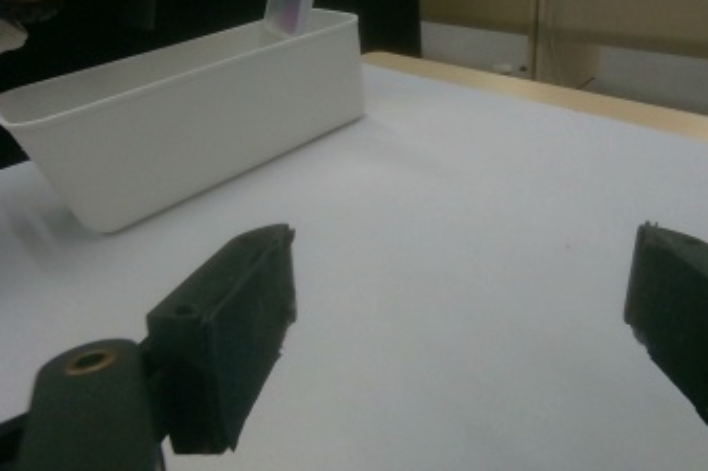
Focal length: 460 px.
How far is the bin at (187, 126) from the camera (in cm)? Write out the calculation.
True span: about 26.2 cm
Edge pixels: (40, 171), (356, 26)
Span in the image = sqrt((356 - 40)^2 + (171 - 26)^2) = 348 px
Depth = focal length * true span / span in the image = 460 * 26.2 / 348 = 34.6 cm
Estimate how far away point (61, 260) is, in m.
0.321
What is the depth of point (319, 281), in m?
0.279
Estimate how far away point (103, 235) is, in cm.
33.9
